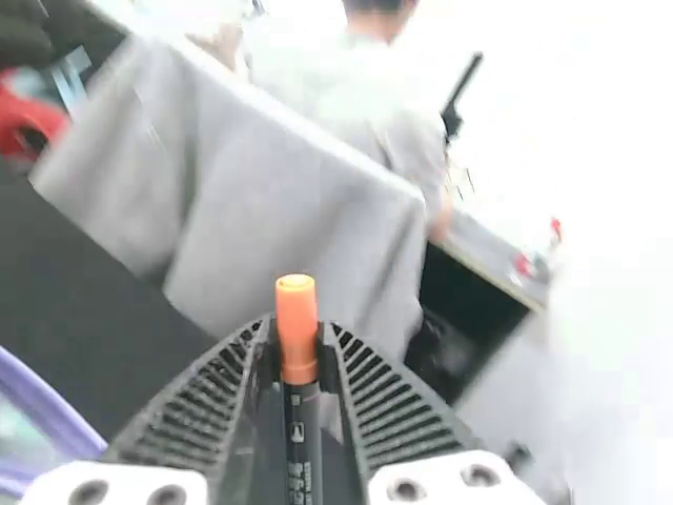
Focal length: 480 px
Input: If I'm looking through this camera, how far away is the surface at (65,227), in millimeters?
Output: ~551 millimeters
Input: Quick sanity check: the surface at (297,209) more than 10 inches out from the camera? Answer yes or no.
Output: yes
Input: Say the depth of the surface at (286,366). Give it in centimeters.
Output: ~13.3 centimeters
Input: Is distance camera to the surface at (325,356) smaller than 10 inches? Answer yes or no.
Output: yes
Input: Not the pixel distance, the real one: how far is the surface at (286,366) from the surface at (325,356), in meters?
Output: ~0.014 meters
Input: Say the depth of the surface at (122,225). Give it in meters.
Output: ~0.603 meters
